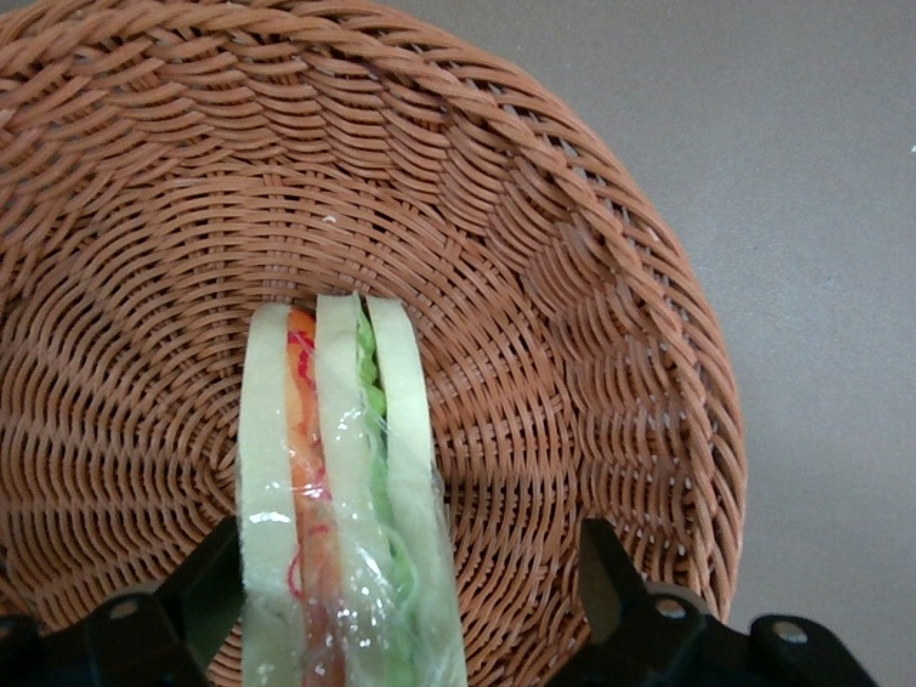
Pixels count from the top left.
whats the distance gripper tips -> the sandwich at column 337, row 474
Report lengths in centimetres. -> roughly 3.5 cm
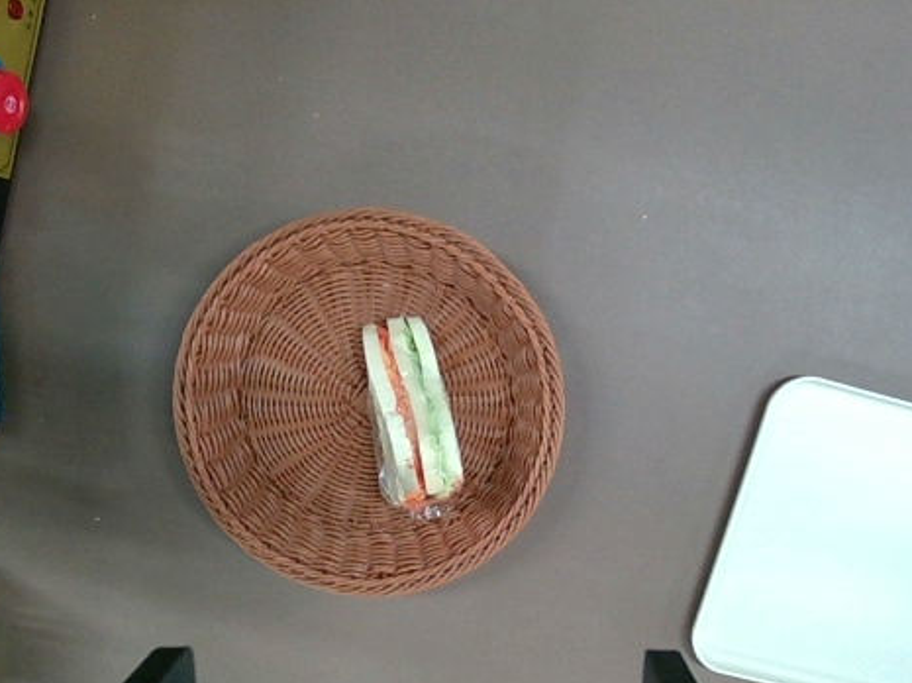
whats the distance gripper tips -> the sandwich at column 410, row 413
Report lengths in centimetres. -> roughly 38.8 cm
